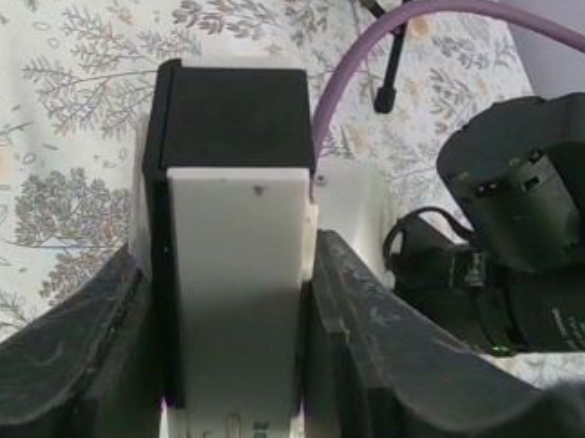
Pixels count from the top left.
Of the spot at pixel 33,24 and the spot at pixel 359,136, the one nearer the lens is the spot at pixel 33,24.
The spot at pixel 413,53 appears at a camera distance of 0.72 meters.
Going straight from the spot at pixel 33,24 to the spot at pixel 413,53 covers 0.40 meters.
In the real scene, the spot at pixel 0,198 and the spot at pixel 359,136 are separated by 0.31 meters, point to point.
